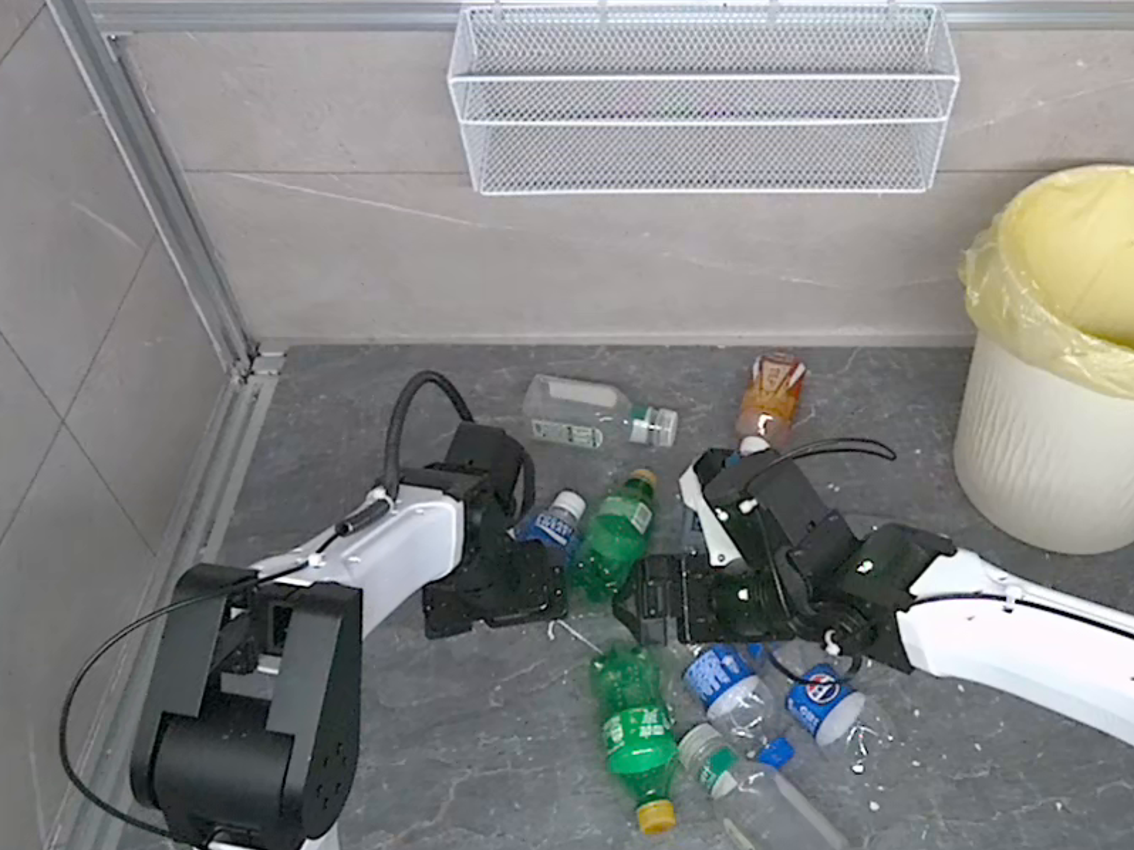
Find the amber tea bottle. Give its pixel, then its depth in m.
(773, 383), 1.122 m
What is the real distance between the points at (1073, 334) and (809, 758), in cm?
42.1
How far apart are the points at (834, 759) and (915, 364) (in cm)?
50.9
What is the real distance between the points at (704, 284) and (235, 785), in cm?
81.6
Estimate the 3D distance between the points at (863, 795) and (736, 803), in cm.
10.9
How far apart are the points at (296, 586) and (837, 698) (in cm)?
50.4
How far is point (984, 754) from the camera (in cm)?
91.6
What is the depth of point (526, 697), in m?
0.95
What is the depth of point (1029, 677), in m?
0.56
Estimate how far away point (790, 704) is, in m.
0.90
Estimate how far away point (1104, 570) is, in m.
1.04
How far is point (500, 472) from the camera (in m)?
0.83
